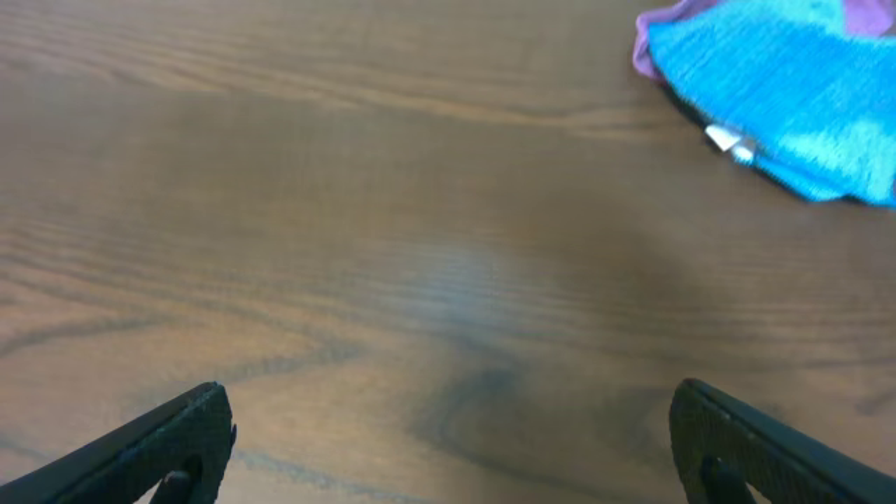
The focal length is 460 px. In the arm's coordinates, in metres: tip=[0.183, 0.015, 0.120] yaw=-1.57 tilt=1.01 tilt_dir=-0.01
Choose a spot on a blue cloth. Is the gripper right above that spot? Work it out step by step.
Blue cloth: pixel (786, 79)
Going straight down, the gripper lands at: (436, 488)
Gap right in the picture ≈ 0.205 m
Gap up in the picture ≈ 0.214 m
Picture right, in the arm's axes = (cos(yaw), sin(yaw)) = (cos(-1.57), sin(-1.57)) = (0.001, -1.000)
Picture up, in the arm's axes = (-sin(yaw), cos(yaw)) = (1.000, 0.001)
Move = gap right × picture right + gap up × picture up = 0.205 × (0.001, -1.000) + 0.214 × (1.000, 0.001) = (0.214, -0.205) m
Goal = tip + move = (0.183, 0.015) + (0.214, -0.205) = (0.397, -0.190) m
Length of the move = √(0.214² + (-0.205)²) = 0.296 m
Lined up (within 0.02 m)? 0.296 ≥ 0.02, so no
